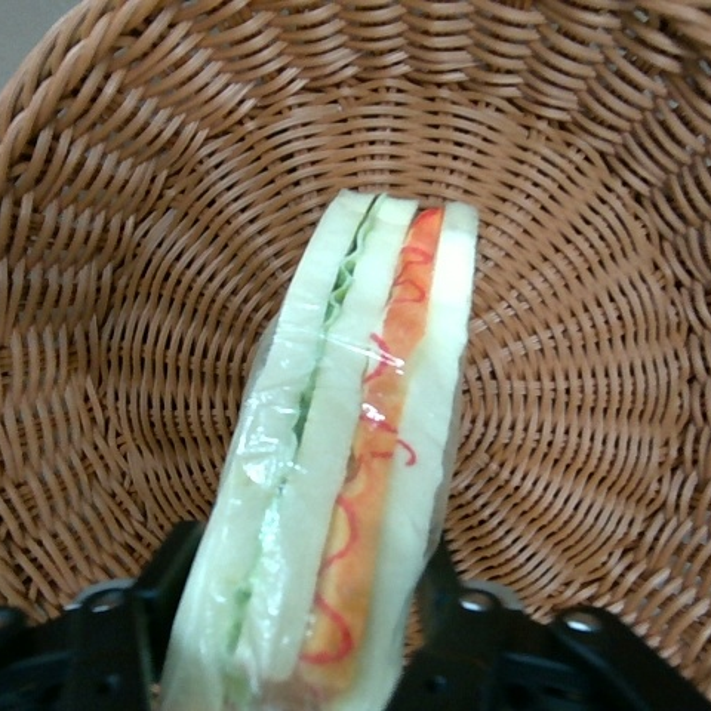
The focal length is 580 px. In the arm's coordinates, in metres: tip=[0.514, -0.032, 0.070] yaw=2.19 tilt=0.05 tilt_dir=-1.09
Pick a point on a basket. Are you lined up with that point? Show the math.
Basket: pixel (148, 178)
Where the gripper would land: (312, 547)
Offset right in the image: about -0.061 m
Offset up in the image: about 0.110 m
Image right, in the arm's axes = (cos(yaw), sin(yaw)) = (cos(2.19), sin(2.19)) = (-0.580, 0.814)
Image up, in the arm's axes = (-sin(yaw), cos(yaw)) = (-0.814, -0.580)
Move = offset right * image right + offset up * image up = -0.061 * (-0.580, 0.814) + 0.110 * (-0.814, -0.580) = (-0.054, -0.113) m
Goal = tip + move = (0.514, -0.032) + (-0.054, -0.113) = (0.460, -0.145) m
Length of the move = sqrt((-0.054)^2 + (-0.113)^2) = 0.125 m
Lined up (within 0.02 m)? 0.125 >= 0.02, so no
